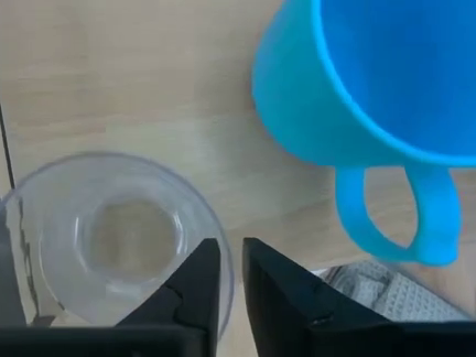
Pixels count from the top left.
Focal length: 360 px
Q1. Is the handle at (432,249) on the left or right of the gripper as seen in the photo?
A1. Confirmed: right.

